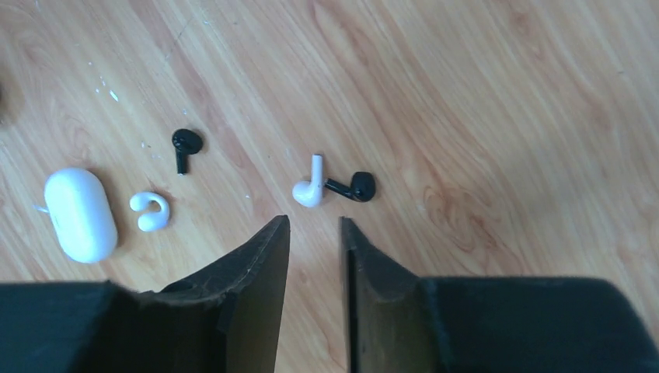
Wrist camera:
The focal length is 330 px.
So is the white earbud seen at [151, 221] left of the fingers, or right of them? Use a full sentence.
The white earbud seen at [151, 221] lies to the gripper's left.

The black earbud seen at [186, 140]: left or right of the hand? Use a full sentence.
To center on the black earbud seen at [186, 140], the arm must translate left.

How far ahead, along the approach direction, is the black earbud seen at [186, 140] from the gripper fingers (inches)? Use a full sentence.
Along the gripper's pointing direction, the black earbud seen at [186, 140] lies ahead of the fingertips by 3.0 inches.

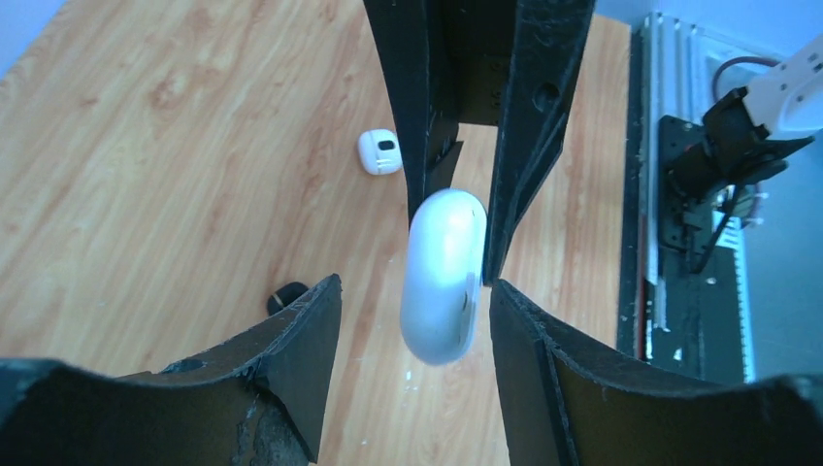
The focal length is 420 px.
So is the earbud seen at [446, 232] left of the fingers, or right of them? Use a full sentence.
The earbud seen at [446, 232] lies to the gripper's right.

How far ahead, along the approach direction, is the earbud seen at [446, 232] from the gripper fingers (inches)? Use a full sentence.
Along the gripper's pointing direction, the earbud seen at [446, 232] lies ahead of the fingertips by 0.5 inches.

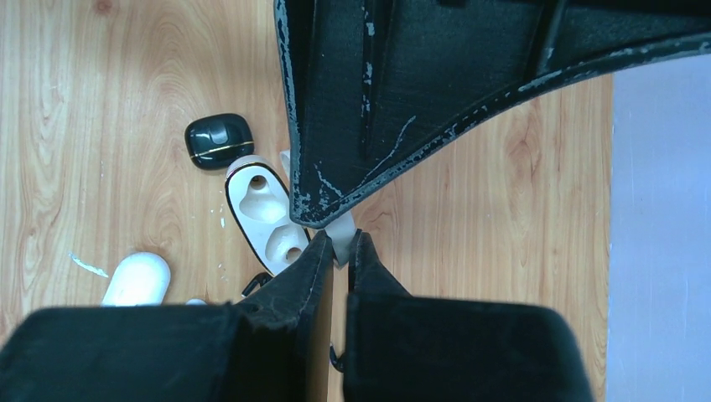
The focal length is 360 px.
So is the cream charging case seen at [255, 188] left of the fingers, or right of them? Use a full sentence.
The cream charging case seen at [255, 188] lies to the gripper's left.

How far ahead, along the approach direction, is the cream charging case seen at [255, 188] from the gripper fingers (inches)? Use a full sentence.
Along the gripper's pointing direction, the cream charging case seen at [255, 188] lies ahead of the fingertips by 0.4 inches.

